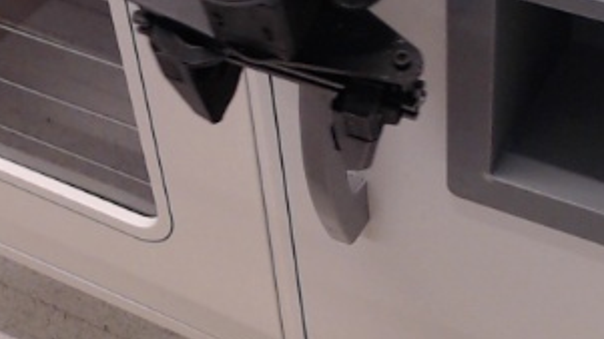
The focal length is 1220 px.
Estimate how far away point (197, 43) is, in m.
0.403
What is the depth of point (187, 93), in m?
0.422
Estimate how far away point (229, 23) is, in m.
0.364
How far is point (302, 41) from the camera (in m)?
0.374
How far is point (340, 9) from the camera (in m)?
0.379
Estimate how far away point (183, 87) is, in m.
0.418
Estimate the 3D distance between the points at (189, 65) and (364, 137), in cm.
6.3
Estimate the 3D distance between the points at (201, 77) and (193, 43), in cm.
1.8
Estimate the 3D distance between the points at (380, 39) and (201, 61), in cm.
7.0
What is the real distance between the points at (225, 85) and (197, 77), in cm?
2.8
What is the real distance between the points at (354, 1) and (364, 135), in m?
0.043
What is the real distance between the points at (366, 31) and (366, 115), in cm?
2.6
